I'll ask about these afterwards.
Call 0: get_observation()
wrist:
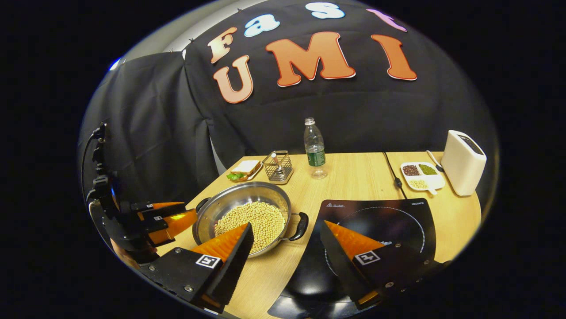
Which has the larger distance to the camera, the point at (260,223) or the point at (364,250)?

the point at (260,223)

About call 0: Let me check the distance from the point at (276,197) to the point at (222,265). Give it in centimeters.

approx. 31.5 cm

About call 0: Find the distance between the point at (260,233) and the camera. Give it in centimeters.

approx. 32.5 cm

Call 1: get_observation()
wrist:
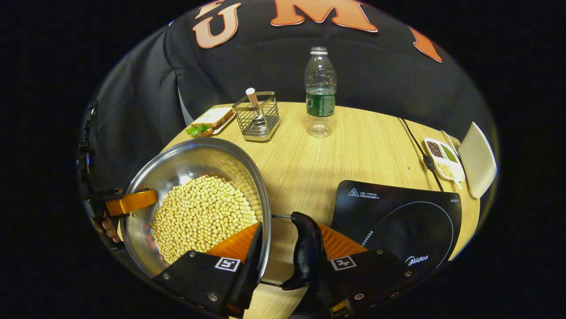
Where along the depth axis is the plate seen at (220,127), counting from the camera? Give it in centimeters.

approx. 39.9 cm

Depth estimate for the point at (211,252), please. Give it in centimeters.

approx. 7.9 cm

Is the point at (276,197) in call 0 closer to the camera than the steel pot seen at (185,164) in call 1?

no

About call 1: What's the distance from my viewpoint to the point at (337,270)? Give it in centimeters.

approx. 5.7 cm

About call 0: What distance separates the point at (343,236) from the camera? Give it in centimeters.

approx. 10.7 cm

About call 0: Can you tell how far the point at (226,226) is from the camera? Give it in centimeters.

approx. 36.5 cm

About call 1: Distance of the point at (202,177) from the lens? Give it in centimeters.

approx. 21.8 cm

